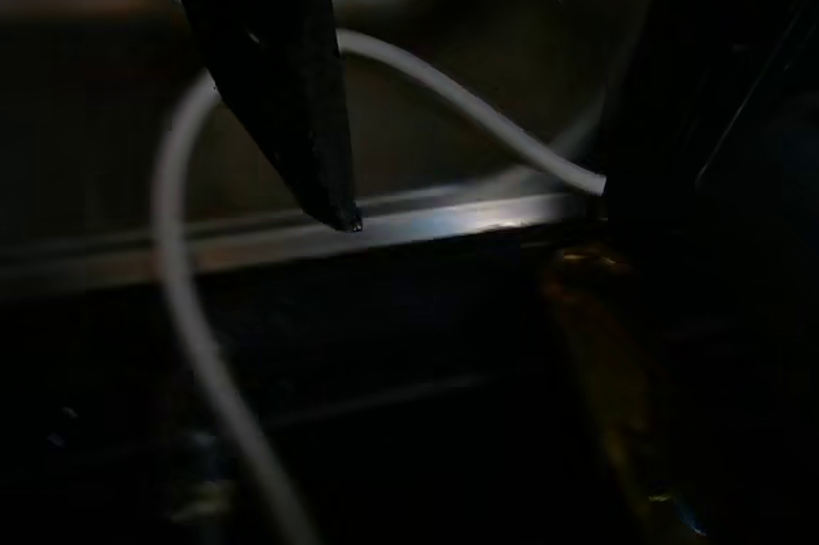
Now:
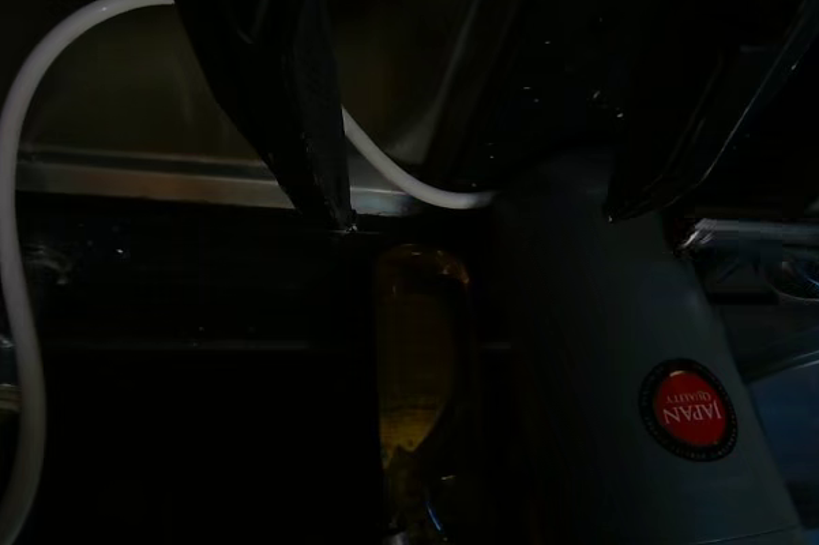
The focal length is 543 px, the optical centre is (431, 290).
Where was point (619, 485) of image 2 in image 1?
out of view
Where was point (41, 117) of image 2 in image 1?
[194, 195]
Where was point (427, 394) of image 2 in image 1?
[633, 405]
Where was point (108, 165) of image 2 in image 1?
[265, 230]
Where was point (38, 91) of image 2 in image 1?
[187, 170]
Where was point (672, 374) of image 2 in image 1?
out of view
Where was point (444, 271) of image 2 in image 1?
[613, 270]
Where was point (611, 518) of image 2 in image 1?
out of view
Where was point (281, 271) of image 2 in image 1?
[438, 307]
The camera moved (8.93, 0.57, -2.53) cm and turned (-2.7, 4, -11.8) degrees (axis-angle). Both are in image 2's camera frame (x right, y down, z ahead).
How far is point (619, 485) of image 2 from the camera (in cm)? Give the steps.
Match in image 1: out of view, so can't triangulate
Depth by eye ≈ 23.1 cm
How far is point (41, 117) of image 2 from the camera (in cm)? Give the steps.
Match in image 1: (194, 195)
Lens distortion: small
Without the rotation = (194, 195) rotated by (2.7, -4, 11.8) degrees = (173, 112)
Disparity in x = 173 - 41 = 132 px
Pixels from centre = 173 - 431 = -258 px
Depth = (focal length * move right - pixels from centre * move ahead) / disparity = (543 * 8.93 - (-258) * (-2.53)) / 132 = (4848.99 - 652.74) / 132 = 4196.25 / 132 = 31.8 cm
